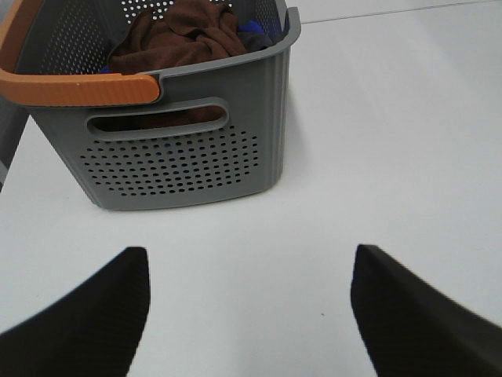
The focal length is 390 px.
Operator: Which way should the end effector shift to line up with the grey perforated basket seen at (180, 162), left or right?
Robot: left
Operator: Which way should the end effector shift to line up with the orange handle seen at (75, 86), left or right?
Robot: left
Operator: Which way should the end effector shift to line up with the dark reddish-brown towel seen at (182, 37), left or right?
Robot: left
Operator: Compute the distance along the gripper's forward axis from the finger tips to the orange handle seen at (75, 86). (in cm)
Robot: 20.2 centimetres
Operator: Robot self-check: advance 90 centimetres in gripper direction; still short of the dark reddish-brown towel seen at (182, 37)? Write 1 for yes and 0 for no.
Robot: 0
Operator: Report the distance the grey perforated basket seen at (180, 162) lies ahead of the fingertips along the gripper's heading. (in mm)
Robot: 261 millimetres
